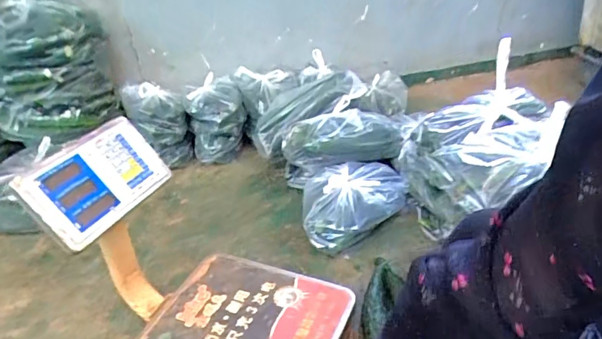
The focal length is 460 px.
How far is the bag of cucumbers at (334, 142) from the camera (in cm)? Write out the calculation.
Opposite edges: (282, 145), (401, 130)
Actual span ≈ 33.0 cm
Span in the image = sqrt((401 - 282)^2 + (145 - 130)^2) = 120 px
Depth = focal length * actual span / span in the image = 460 * 33.0 / 120 = 126.5 cm
